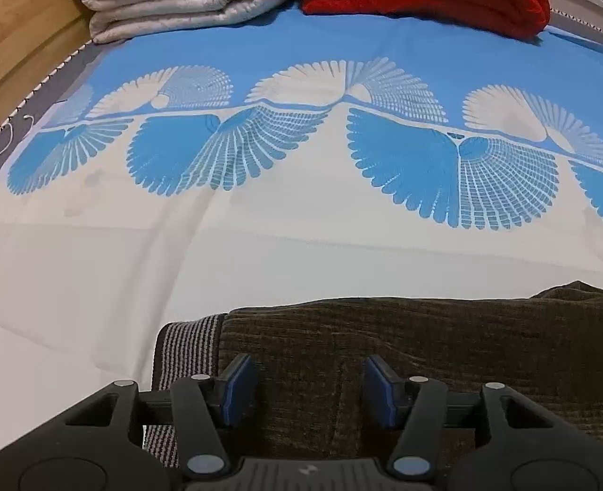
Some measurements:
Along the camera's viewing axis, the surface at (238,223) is 337 mm out.
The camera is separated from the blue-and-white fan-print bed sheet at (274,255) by 312 mm.
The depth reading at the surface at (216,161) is 393 mm.
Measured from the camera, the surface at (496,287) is 273 mm away.
